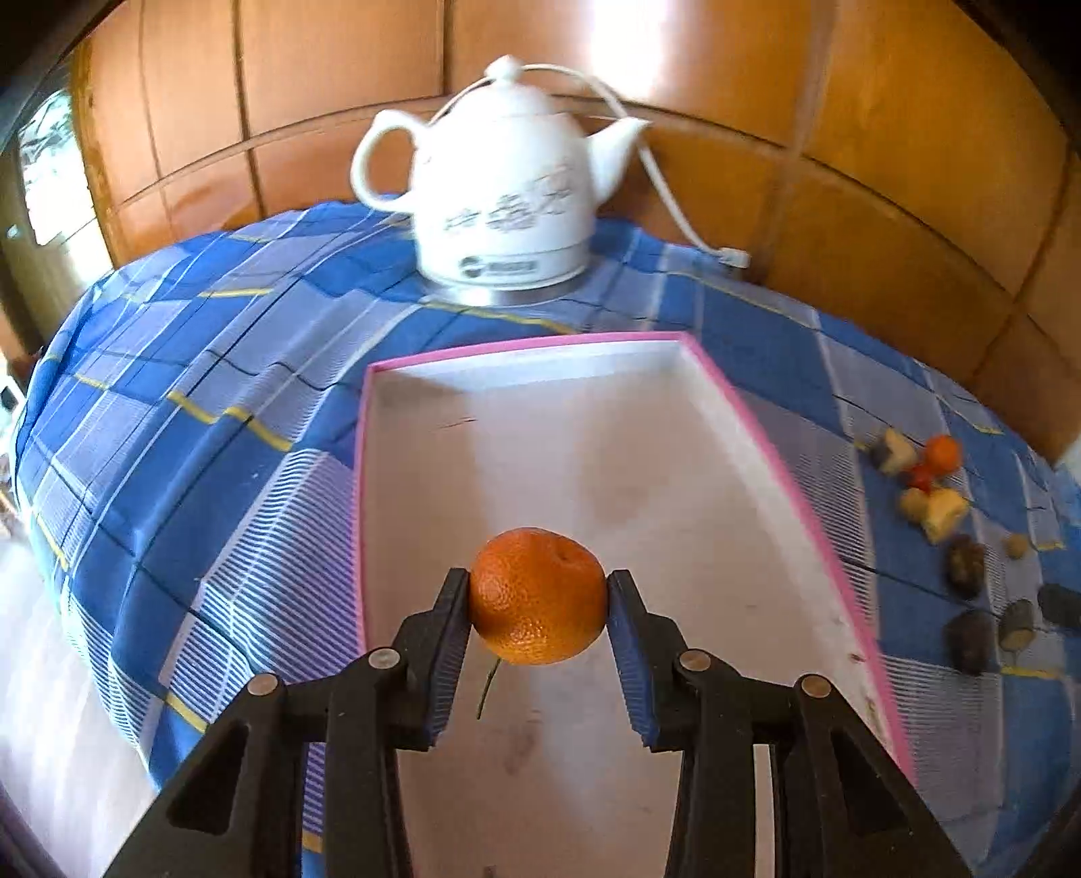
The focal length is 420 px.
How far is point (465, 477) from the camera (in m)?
0.194
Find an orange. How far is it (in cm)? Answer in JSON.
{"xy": [538, 592], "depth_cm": 9.7}
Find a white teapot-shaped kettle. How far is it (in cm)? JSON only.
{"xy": [508, 184], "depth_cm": 22.5}
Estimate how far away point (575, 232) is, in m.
0.269
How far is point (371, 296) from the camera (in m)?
0.295
